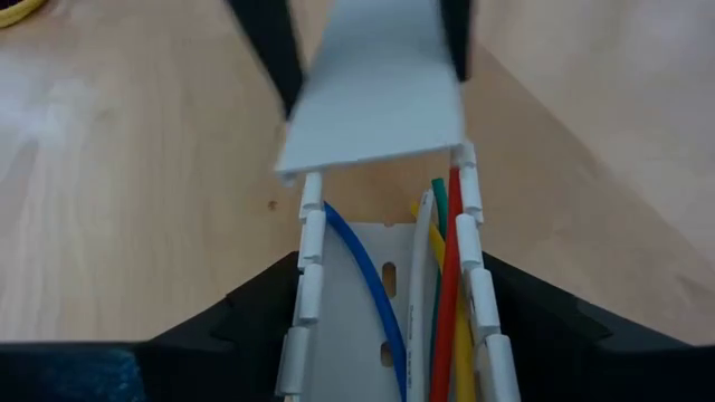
### hey which is further back, the point at (110, 307) or the point at (603, 126)
the point at (603, 126)

### Now find how far the point at (692, 243) is from the point at (603, 126).
roughly 6.6 cm

### Does the camera see the point at (562, 32) at a greater distance than the point at (101, 194)?
yep

### Depth check: which is nearer the camera, the point at (692, 243) or the point at (368, 114)?
the point at (368, 114)

